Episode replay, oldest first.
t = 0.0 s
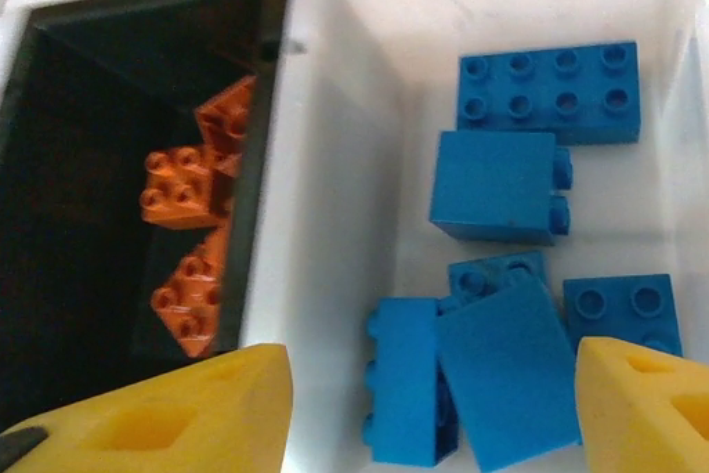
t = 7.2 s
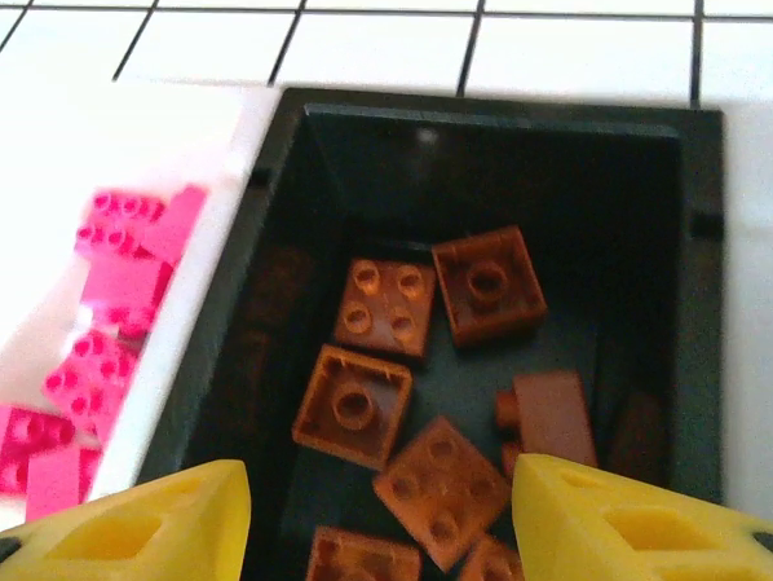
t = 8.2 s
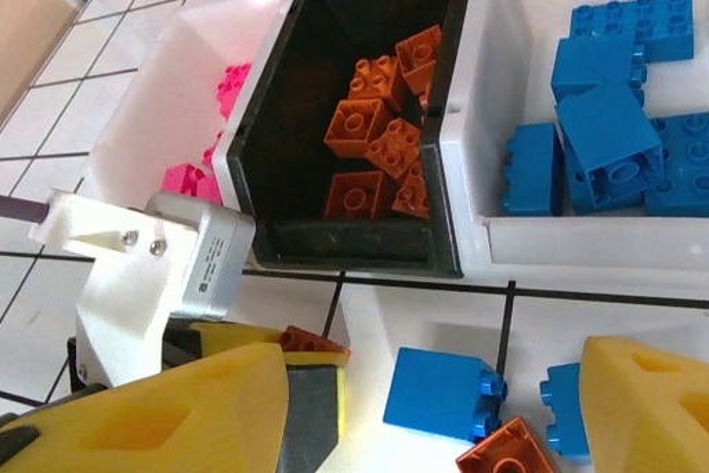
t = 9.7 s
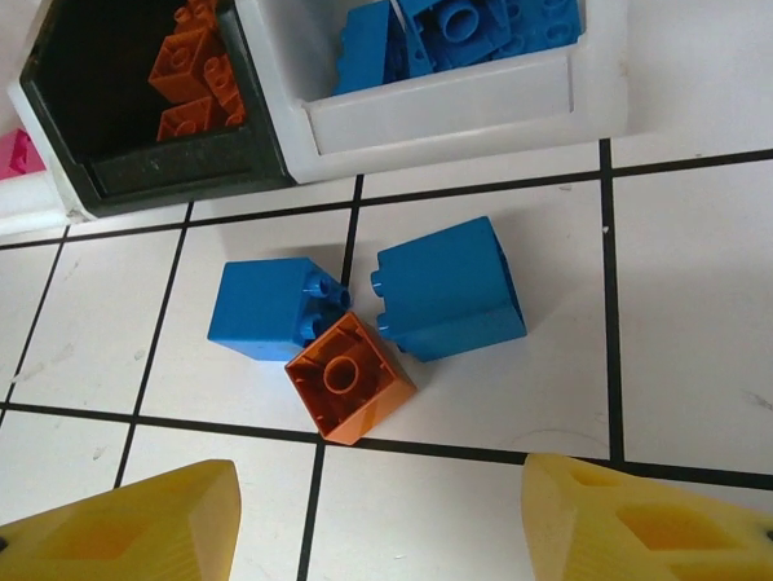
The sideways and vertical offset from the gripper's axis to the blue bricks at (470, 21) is 3.4cm to the right and 7.9cm up.
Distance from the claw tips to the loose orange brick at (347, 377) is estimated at 8.5cm.
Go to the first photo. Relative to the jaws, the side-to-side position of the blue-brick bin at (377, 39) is 1.7cm to the left.
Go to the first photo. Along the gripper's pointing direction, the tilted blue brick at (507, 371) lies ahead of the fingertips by 3.0cm.
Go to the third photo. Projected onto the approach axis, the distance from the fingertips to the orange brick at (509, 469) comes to 6.7cm.
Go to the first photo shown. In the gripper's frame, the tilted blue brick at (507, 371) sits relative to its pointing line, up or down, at 3.2cm down.
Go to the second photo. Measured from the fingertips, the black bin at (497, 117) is 9.9cm away.
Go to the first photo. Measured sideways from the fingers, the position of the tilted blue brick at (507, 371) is 2.0cm to the right.
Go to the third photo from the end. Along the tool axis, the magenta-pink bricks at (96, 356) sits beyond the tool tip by 9.7cm.
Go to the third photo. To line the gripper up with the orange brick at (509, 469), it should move 3.3cm to the right and 12.4cm down.
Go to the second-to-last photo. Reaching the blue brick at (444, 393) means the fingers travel 0.8cm to the right, 10.9cm down and 9.0cm forward.
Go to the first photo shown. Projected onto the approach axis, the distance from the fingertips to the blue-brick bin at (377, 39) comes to 12.9cm.
